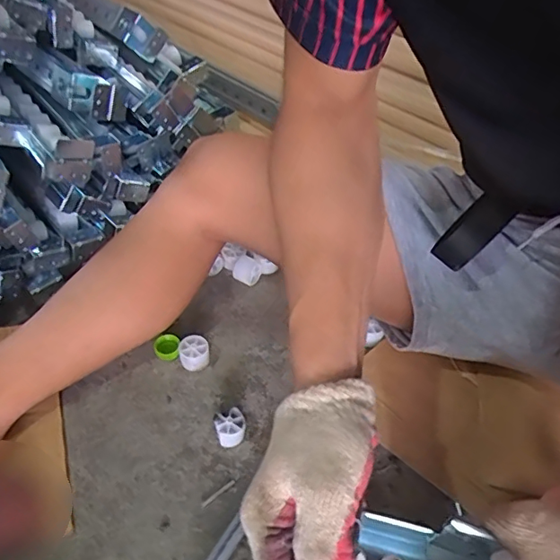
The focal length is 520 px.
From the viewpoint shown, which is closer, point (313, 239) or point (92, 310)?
point (313, 239)

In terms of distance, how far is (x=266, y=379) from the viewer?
0.595 m

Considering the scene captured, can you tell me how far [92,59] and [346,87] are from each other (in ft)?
1.625

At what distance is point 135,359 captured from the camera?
59.7cm

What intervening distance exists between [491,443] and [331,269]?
275mm

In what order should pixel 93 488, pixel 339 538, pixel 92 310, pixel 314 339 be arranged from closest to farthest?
pixel 339 538 → pixel 314 339 → pixel 93 488 → pixel 92 310

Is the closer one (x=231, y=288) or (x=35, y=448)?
(x=35, y=448)

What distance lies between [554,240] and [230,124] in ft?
1.713

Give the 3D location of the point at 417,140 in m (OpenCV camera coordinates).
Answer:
(0.198, -0.202, 0.779)

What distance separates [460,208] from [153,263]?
322 millimetres

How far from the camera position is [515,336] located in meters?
0.458

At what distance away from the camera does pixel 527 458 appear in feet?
1.596

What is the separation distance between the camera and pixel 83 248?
0.629m

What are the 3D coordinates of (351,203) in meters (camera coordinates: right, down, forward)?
(0.050, -0.054, 0.378)

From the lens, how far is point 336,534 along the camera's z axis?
10.33 inches

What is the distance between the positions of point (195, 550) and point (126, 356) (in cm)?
22.8

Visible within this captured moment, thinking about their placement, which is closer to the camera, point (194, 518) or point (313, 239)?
point (313, 239)

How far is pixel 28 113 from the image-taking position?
63.5cm

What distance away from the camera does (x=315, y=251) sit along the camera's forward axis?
0.358 meters

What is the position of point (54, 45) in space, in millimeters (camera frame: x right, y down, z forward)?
(-301, -312, 677)

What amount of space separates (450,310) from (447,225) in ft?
0.264

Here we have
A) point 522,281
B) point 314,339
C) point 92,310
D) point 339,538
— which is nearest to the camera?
point 339,538

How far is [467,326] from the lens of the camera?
491 millimetres
